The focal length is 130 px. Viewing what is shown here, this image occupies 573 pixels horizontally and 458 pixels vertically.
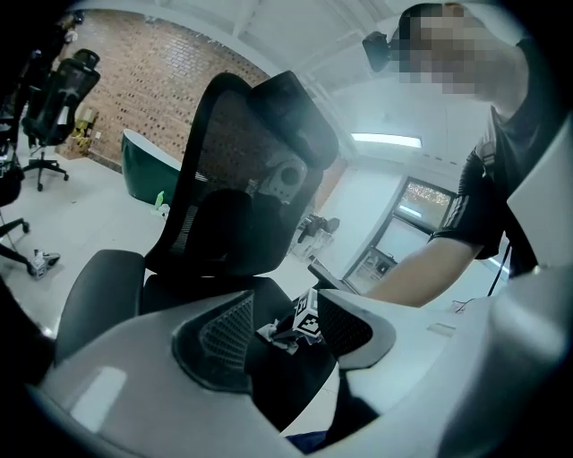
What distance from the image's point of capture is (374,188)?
237.3cm

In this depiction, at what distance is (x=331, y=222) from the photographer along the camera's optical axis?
2.79 m

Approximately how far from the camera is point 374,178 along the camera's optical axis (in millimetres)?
2420

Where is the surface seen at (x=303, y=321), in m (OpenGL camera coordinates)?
(0.034, -0.202, -0.252)

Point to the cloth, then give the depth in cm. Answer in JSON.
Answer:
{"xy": [271, 333], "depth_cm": 32.6}

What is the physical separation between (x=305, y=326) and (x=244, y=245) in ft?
0.98

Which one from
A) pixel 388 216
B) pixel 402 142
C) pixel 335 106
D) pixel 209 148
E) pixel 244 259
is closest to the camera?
pixel 209 148

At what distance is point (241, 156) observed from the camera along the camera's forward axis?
12.70 inches

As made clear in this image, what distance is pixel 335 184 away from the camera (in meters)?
3.12

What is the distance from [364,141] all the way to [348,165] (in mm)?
766

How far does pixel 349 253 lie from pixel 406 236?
113.8cm

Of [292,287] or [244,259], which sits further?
[292,287]

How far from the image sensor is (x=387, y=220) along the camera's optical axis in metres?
2.29

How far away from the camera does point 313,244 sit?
8.465 feet

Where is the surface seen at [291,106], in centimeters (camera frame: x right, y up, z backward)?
(1.2, 34.4, -31.1)

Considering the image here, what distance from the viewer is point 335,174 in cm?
300.0

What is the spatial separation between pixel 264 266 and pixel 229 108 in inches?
20.85

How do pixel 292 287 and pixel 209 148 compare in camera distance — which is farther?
pixel 292 287
